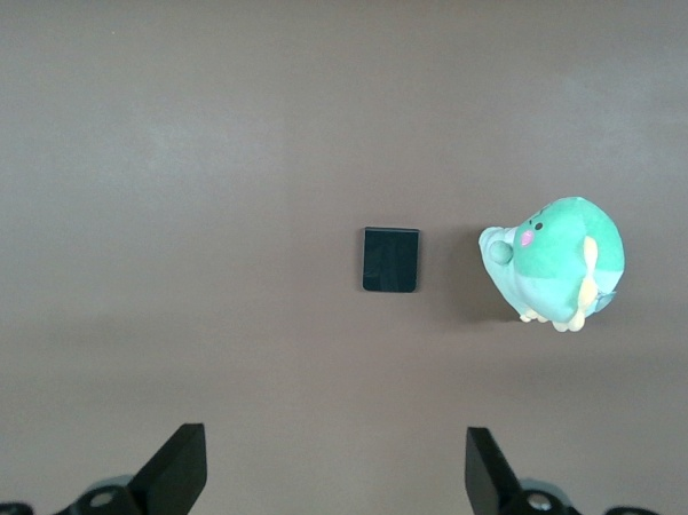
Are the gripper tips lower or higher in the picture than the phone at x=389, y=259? Lower.
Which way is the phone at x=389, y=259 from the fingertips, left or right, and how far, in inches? 1.7 in right.
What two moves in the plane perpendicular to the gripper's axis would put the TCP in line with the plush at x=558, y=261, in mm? 191 mm right; 44 mm up.
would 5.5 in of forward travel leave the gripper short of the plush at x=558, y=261 Yes.
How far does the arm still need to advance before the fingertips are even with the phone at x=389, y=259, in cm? Around 43.5 cm.
